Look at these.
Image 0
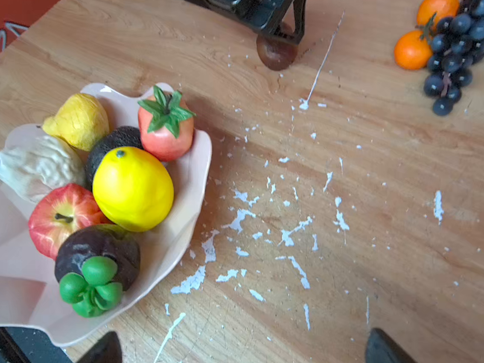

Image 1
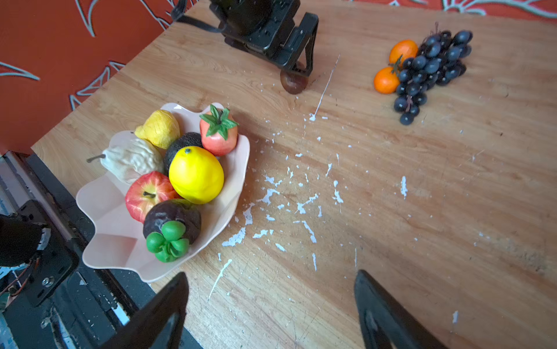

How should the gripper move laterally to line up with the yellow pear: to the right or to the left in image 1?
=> left
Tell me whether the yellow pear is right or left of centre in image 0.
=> left
